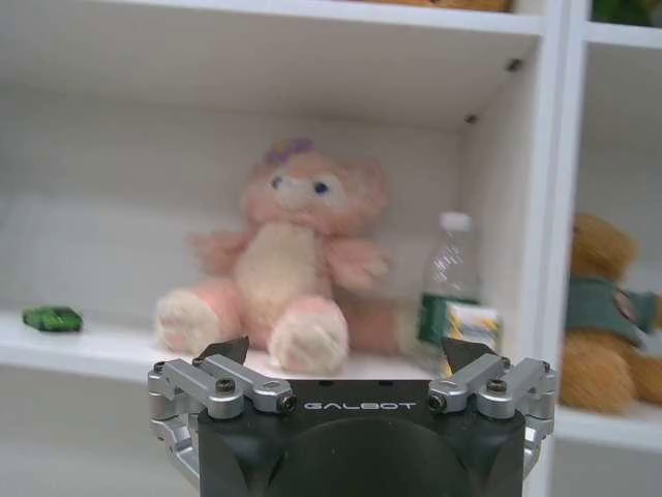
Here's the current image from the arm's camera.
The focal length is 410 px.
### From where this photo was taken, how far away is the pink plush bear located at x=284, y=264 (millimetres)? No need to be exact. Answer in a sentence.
The pink plush bear located at x=284, y=264 sits about 462 mm away.

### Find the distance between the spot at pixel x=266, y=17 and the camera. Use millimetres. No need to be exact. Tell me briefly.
Approximately 366 mm.

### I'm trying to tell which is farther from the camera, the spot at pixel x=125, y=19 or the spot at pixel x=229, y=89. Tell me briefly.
Looks like the spot at pixel x=229, y=89.

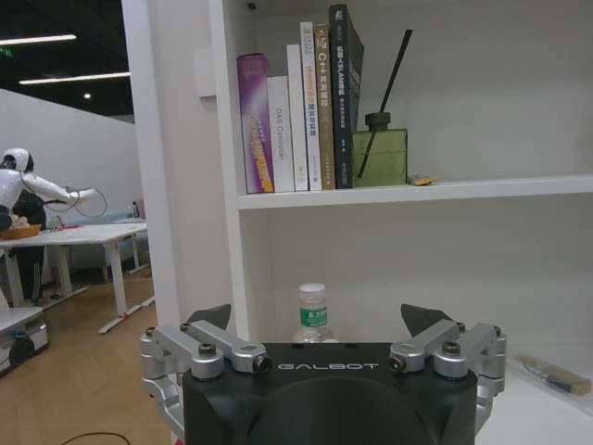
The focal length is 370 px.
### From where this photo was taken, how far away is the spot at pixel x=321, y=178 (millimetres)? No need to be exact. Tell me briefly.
The spot at pixel x=321, y=178 sits about 542 mm away.

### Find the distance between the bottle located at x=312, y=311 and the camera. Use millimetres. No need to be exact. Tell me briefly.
Approximately 536 mm.

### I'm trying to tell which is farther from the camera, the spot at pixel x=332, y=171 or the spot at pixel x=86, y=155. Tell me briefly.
Looks like the spot at pixel x=86, y=155.

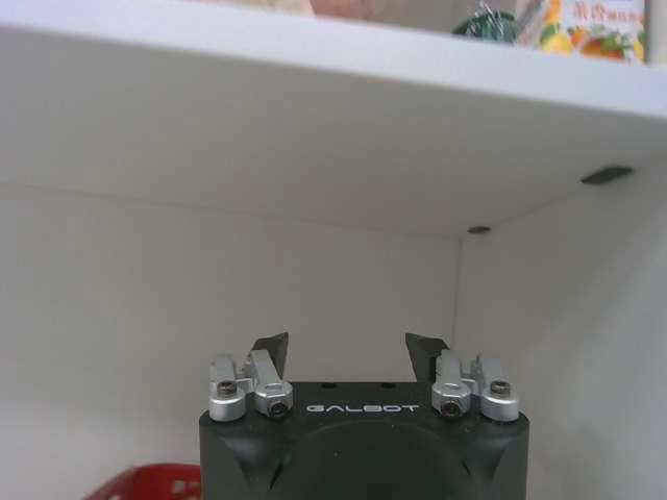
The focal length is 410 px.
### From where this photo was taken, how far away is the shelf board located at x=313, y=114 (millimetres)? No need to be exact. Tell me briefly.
The shelf board located at x=313, y=114 sits about 158 mm away.

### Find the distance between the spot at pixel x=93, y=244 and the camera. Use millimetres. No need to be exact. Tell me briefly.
Approximately 348 mm.

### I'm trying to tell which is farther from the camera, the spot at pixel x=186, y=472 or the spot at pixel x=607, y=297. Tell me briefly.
Looks like the spot at pixel x=186, y=472.

